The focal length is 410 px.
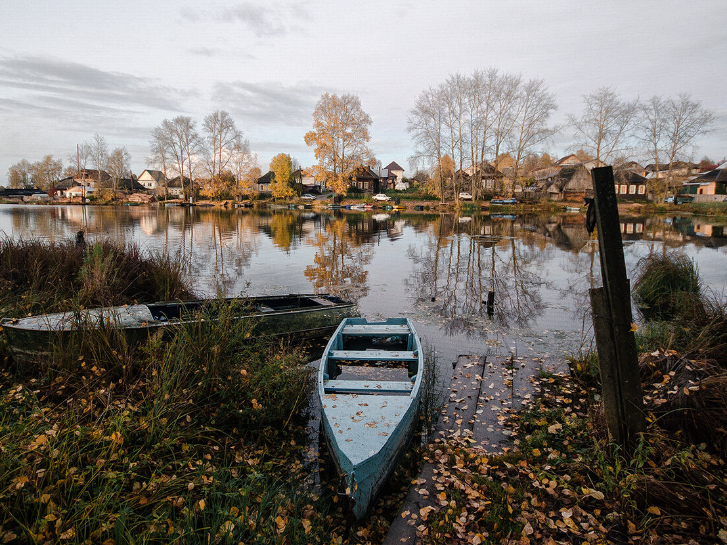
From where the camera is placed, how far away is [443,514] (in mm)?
3798

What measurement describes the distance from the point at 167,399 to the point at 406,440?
2.84 m

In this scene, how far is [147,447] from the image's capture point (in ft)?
13.3

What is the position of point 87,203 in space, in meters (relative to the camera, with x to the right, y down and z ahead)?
(-52.93, -13.13, 76.14)

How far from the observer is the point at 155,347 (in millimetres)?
5204

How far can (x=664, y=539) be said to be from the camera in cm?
320

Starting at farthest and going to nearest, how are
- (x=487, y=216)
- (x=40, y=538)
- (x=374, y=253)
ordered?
(x=487, y=216), (x=374, y=253), (x=40, y=538)

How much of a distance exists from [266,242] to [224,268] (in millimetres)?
8707

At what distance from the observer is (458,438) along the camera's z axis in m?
5.24

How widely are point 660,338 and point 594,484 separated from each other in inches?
148

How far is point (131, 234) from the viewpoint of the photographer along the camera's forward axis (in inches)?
1049

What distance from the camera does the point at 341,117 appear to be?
2291 inches

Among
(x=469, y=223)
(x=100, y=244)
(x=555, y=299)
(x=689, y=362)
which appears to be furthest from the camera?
(x=469, y=223)

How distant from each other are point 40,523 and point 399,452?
10.8 ft

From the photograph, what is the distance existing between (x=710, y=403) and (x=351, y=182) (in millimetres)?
66428

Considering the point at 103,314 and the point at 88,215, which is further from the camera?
the point at 88,215

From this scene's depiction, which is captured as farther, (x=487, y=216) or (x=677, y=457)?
(x=487, y=216)

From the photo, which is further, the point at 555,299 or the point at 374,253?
the point at 374,253

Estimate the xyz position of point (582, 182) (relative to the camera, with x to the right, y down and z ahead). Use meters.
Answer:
(33.06, -13.54, 62.10)

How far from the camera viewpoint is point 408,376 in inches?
298

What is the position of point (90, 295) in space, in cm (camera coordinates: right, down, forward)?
(-551, 47, 802)

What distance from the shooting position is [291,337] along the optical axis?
8.58 metres

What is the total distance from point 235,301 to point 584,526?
5.19m
